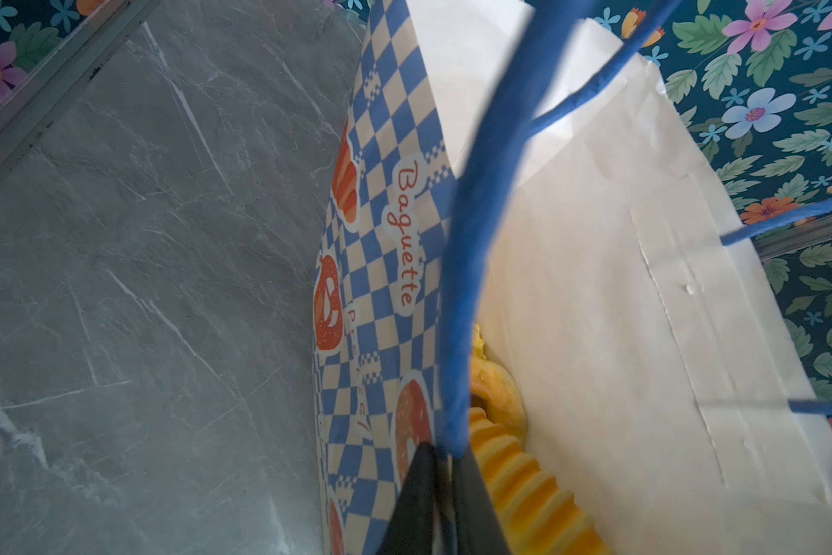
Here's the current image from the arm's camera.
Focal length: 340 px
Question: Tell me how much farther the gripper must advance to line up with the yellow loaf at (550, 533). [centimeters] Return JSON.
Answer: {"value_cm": 5.0}

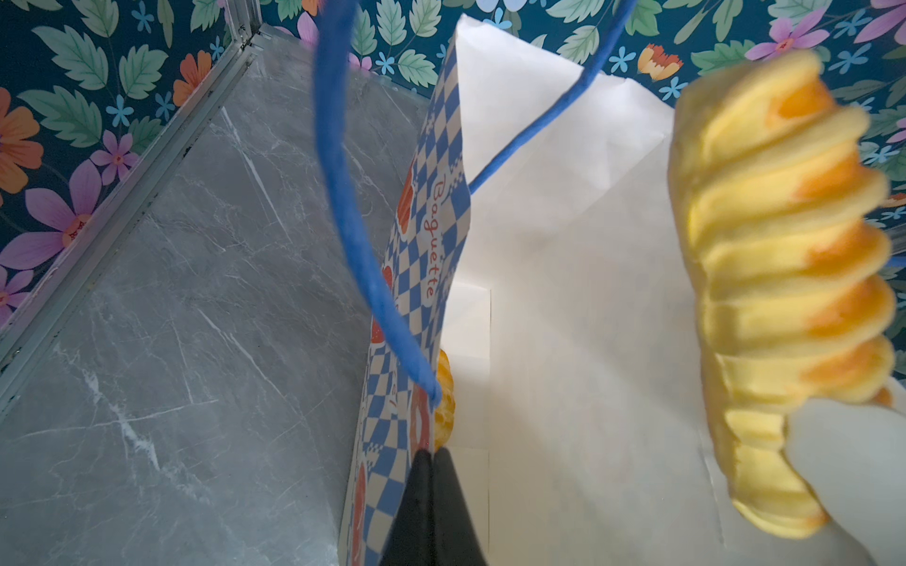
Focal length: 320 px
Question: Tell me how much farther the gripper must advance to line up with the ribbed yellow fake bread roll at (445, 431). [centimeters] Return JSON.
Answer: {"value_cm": 18.0}

